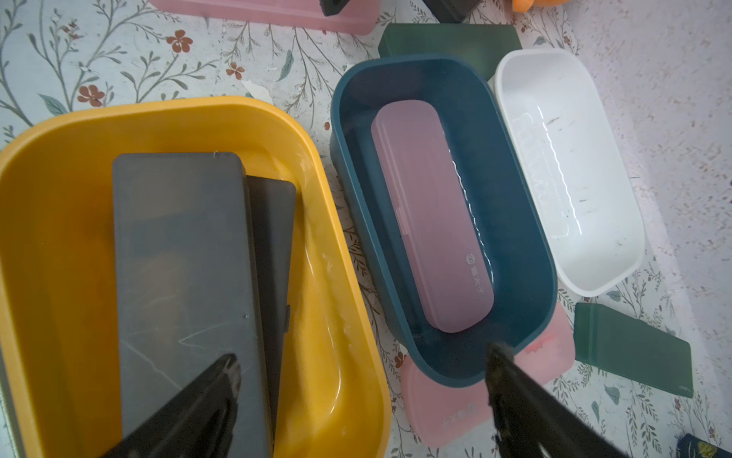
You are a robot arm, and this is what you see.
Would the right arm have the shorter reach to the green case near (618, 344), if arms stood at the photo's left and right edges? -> Yes
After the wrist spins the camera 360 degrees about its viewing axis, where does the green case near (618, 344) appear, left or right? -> Right
